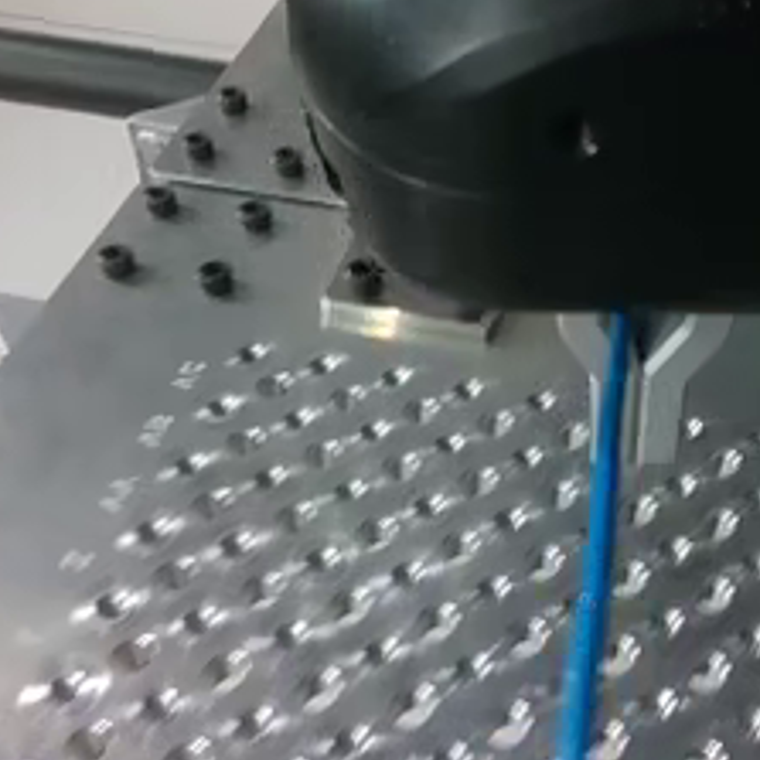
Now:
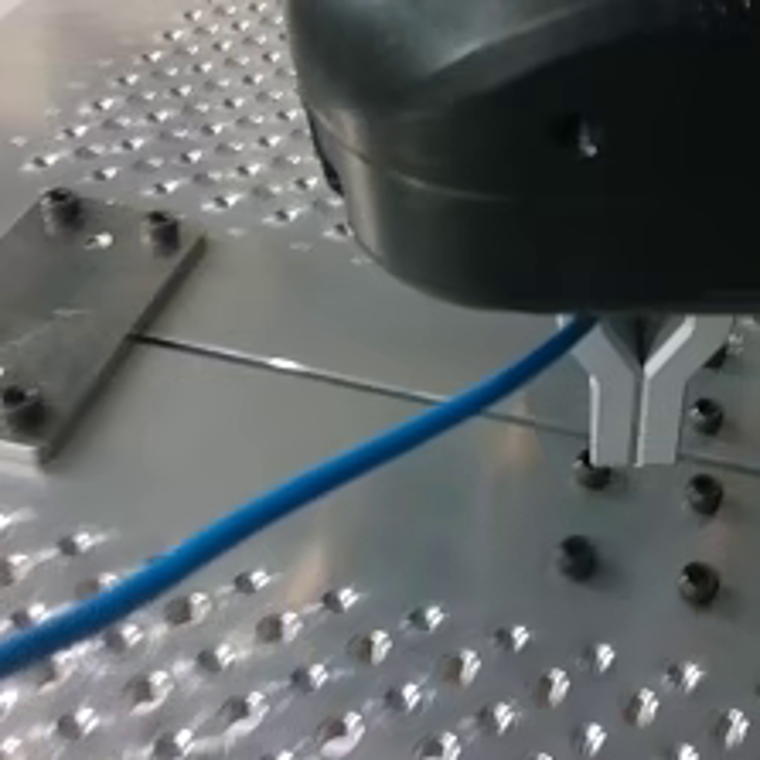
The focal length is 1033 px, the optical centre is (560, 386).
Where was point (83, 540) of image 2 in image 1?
[546, 398]
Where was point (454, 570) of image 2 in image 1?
out of view
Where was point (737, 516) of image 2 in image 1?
out of view
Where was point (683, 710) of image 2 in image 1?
out of view
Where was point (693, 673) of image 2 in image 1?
out of view
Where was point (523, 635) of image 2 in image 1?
out of view
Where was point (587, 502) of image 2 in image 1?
out of view
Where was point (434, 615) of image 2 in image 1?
out of view
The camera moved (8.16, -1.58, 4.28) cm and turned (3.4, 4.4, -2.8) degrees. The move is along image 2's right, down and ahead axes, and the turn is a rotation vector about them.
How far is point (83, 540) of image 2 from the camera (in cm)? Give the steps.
Match in image 1: (546, 398)
Lens distortion: small
With the camera's turn undone = (546, 398) rotated by (-3.4, -4.4, 2.8) degrees = (464, 457)
Parallax in x = 464 - 83 = 381 px
Pixels from centre = 464 - 560 = -96 px
Depth = (focal length * move right - pixels from centre * move ahead) / parallax = (1033 * 8.16 - (-96) * 4.28) / 381 = (8429.28 - (-410.88)) / 381 = 8840.16 / 381 = 23.2 cm
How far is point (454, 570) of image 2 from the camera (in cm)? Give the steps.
Match in image 1: out of view, so can't triangulate
Depth ≈ 24.6 cm
